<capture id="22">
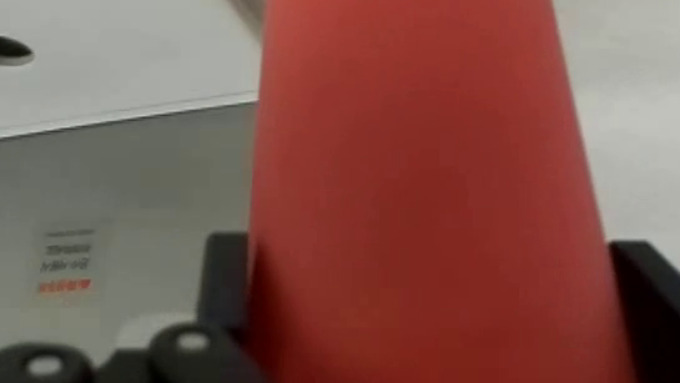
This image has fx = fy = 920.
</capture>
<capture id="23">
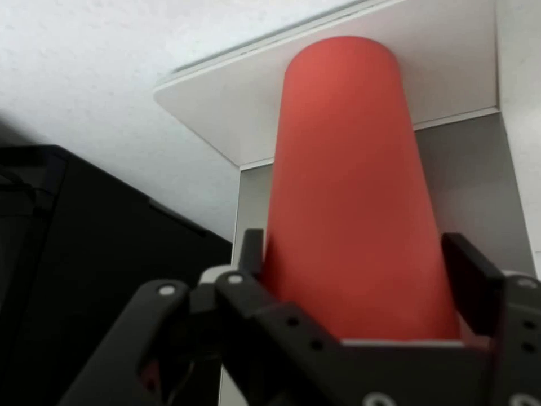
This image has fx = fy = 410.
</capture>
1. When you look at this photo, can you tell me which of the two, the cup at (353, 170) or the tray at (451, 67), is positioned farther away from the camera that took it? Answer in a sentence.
That would be the tray.
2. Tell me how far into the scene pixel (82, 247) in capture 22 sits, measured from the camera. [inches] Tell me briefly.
Roughly 13.3 inches from the viewpoint.
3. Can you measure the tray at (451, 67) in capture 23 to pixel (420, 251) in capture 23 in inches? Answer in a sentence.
The distance is about 4.4 inches.
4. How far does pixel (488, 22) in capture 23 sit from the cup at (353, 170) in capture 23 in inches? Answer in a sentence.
It's about 3.7 inches.
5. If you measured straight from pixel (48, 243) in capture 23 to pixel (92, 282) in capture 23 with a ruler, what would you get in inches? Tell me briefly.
Approximately 2.0 inches.
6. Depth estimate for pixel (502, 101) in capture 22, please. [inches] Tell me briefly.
6.4 inches.
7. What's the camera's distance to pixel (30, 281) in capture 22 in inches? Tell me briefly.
Looks like 13.3 inches.
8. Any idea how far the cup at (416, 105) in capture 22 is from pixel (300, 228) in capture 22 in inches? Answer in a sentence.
The distance is about 1.2 inches.
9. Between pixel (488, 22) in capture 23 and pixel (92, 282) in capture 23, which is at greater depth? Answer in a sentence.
I'd go with pixel (92, 282) in capture 23.
